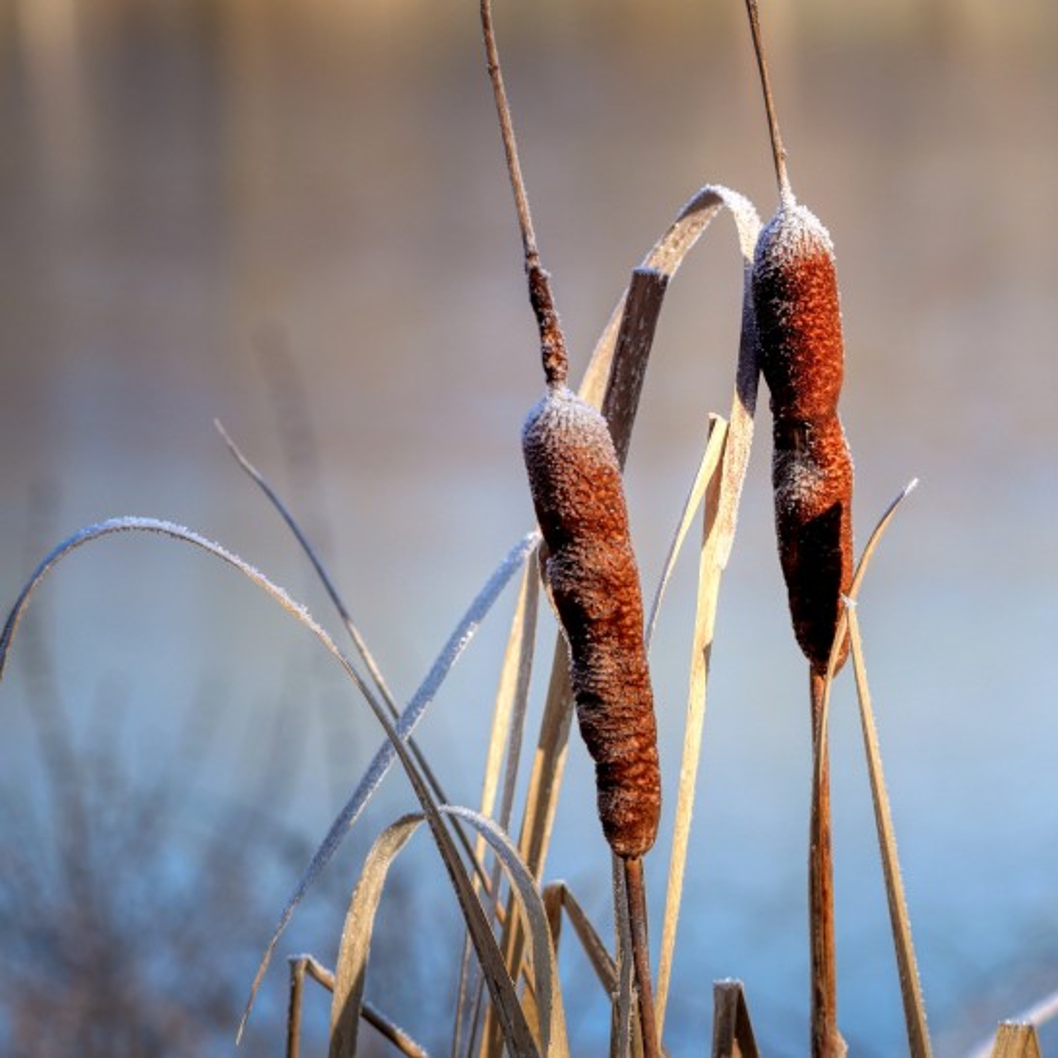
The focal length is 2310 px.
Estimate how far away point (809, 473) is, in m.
0.814
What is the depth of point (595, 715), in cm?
77.9
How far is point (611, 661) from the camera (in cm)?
77.8
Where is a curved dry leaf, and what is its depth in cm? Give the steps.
Pixel: (390, 746)
Opposite edges: (239, 1037), (526, 537)
Apparent size = √((526 − 239)² + (1037 − 537)²) = 577 px
Physical size ≈ 22.9 cm
Distance from the camera = focal length × physical size ÷ apparent size = 2310 × 22.9 ÷ 577 = 91.7 cm
